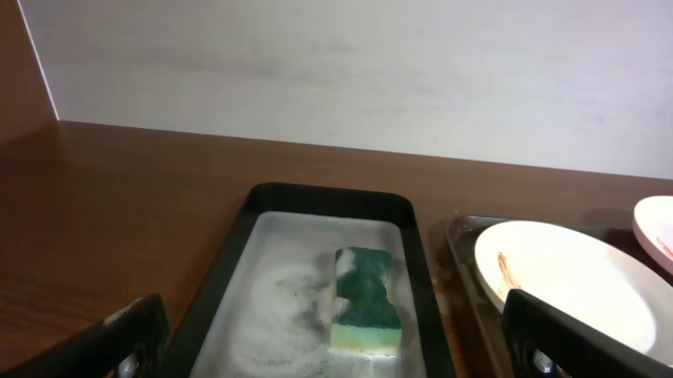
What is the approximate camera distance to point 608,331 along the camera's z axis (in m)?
0.30

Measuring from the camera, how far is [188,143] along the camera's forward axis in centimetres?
59.1

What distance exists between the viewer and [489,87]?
558mm

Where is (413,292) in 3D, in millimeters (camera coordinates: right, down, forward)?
(72, 96, 319)

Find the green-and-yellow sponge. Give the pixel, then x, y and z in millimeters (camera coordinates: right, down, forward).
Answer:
[367,297], at (25, 88, 277)

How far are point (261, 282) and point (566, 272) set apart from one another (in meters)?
0.33

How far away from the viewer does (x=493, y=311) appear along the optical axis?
1.039ft

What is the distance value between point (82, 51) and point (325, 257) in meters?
0.56

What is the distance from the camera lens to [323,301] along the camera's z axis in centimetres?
30.7

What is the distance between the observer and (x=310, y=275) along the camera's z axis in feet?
1.10

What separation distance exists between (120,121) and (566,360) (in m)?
0.74

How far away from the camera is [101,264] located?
331 mm

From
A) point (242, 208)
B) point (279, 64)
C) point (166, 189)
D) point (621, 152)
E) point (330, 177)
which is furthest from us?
point (621, 152)

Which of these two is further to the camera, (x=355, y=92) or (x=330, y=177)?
(x=355, y=92)

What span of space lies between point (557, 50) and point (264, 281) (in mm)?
549

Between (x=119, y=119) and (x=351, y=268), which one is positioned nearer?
(x=351, y=268)

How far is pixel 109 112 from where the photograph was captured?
0.62 metres

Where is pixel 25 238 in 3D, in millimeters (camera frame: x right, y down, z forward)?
(-326, 51, 353)
